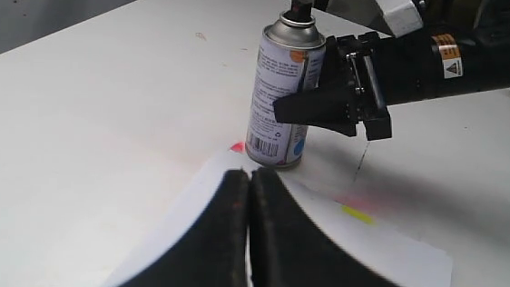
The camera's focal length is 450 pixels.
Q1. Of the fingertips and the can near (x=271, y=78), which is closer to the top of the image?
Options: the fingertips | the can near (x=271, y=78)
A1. the can near (x=271, y=78)

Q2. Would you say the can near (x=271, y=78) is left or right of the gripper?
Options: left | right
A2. right

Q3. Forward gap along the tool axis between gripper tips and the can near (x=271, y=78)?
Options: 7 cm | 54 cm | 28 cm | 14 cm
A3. 28 cm

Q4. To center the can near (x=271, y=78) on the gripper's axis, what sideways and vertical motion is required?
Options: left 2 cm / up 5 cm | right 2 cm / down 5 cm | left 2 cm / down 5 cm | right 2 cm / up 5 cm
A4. right 2 cm / down 5 cm

